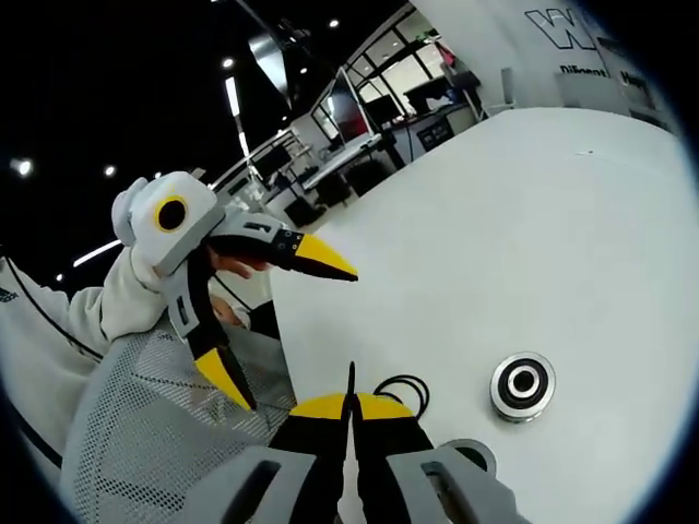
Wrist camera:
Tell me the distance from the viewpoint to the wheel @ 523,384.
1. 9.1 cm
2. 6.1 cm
1
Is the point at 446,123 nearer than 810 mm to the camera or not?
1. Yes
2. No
2
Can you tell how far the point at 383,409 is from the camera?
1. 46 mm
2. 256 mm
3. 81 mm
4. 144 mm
3
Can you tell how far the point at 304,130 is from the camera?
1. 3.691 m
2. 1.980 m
1
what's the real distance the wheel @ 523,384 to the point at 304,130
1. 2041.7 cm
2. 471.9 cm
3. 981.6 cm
2
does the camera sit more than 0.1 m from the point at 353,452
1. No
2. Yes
2
